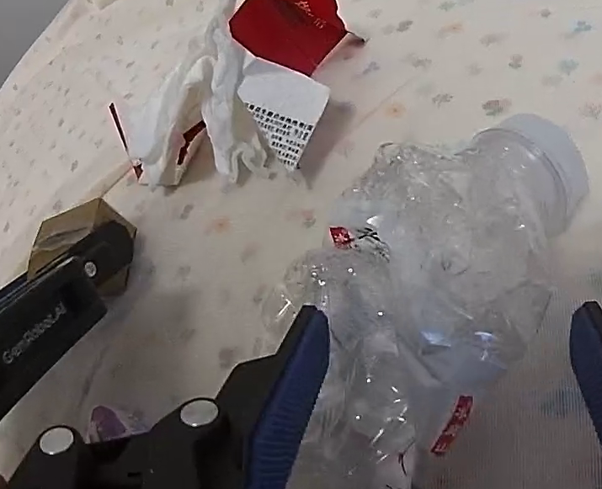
What's the camera depth reading for the spot at (322,2)? Tell me briefly.
About 19.7 cm.

What's the camera depth reading for the spot at (531,16)? Tell me briefly.
About 18.2 cm.

What's the camera depth reading for the spot at (492,27)? Tell me briefly.
About 19.0 cm.

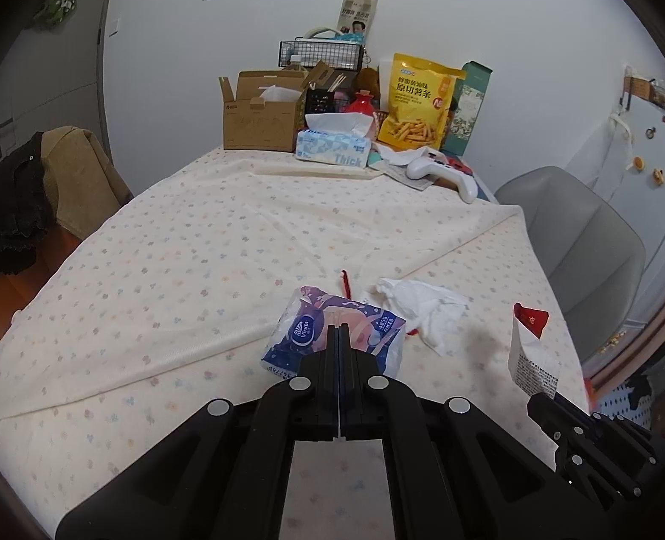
What's the camera depth reading for the spot at (435,359)? Tell me briefly.
About 21.0 cm.

What's the camera depth reading for the spot at (494,265)? Tell me briefly.
About 32.6 cm.

What's the camera depth reading for the spot at (172,205)? Tell me briefly.
About 32.5 cm.

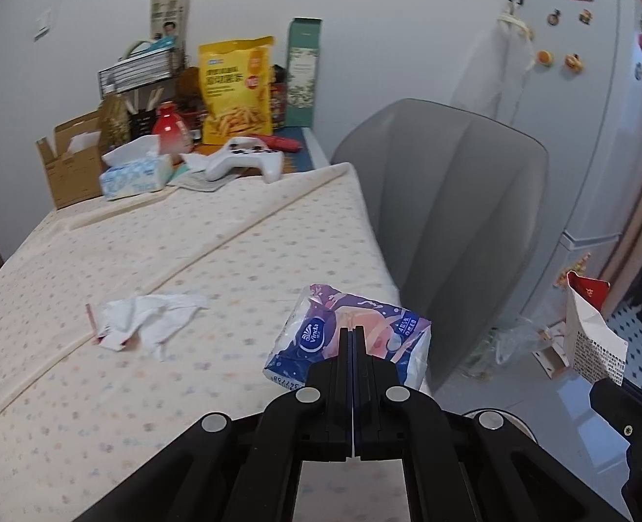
What's the camera depth reading for the spot at (336,390)? Tell me briefly.
About 8.5 cm.

What's the camera depth reading for the spot at (377,220)? Tell me briefly.
About 67.4 cm.

What's the camera depth reading for the spot at (462,49)? Tell me briefly.
About 80.4 cm.

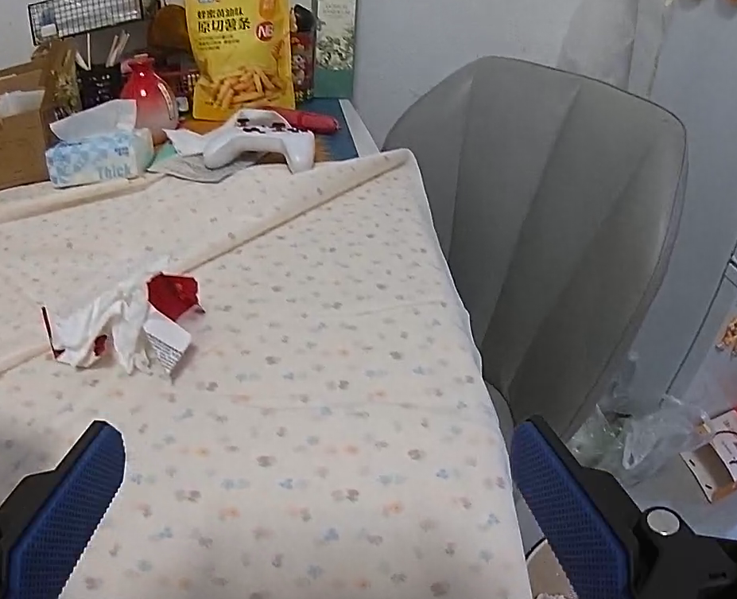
What's the camera depth reading for the spot at (525,197)? Tell me briefly.
About 66.9 cm.

What's the camera depth reading for the spot at (339,116)? Tell me briefly.
About 86.3 cm.

What's the camera depth reading for the spot at (150,306)? Tell me briefly.
About 32.0 cm.

